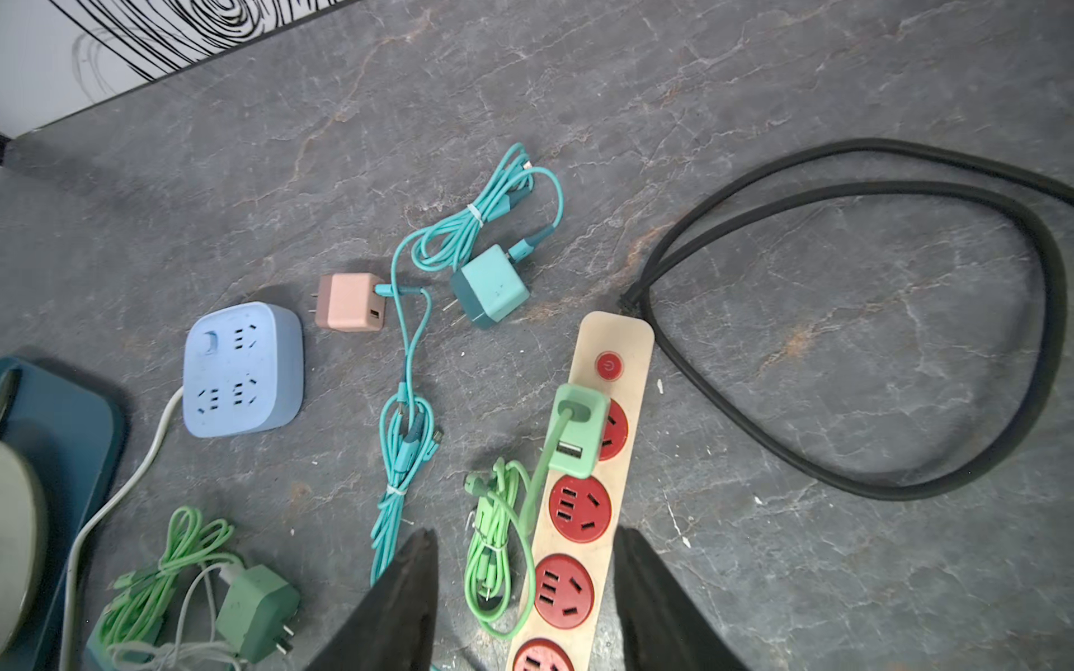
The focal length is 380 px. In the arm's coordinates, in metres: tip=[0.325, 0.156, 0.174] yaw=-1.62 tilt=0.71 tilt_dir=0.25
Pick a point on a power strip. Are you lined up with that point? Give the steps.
Power strip: at (610, 343)
Going straight down, the gripper lands at: (583, 474)
Error right in the picture: about 0.018 m
Error up in the picture: about 0.074 m
Picture right, in the arm's axes = (cos(yaw), sin(yaw)) = (cos(-1.62), sin(-1.62)) = (-0.049, -0.999)
Picture up, in the arm's axes = (-sin(yaw), cos(yaw)) = (0.999, -0.049)
Move = error right * picture right + error up * picture up = 0.018 * (-0.049, -0.999) + 0.074 * (0.999, -0.049) = (0.073, -0.022) m
Goal = tip + move = (0.325, 0.156) + (0.073, -0.022) = (0.398, 0.134) m
Distance to move = sqrt(0.073^2 + (-0.022)^2) = 0.076 m
Lined up (within 0.02 m)? 0.076 >= 0.02, so no
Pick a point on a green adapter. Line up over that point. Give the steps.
Green adapter: at (575, 429)
Going straight down, the gripper lands at: (583, 474)
Error right in the picture: about 0.002 m
Error up in the picture: about 0.026 m
Picture right, in the arm's axes = (cos(yaw), sin(yaw)) = (cos(-1.62), sin(-1.62)) = (-0.049, -0.999)
Picture up, in the arm's axes = (-sin(yaw), cos(yaw)) = (0.999, -0.049)
Move = error right * picture right + error up * picture up = 0.002 * (-0.049, -0.999) + 0.026 * (0.999, -0.049) = (0.026, -0.003) m
Goal = tip + move = (0.325, 0.156) + (0.026, -0.003) = (0.351, 0.153) m
Distance to move = sqrt(0.026^2 + (-0.003)^2) = 0.026 m
Lined up before the move (within 0.02 m)? 0.026 >= 0.02, so no
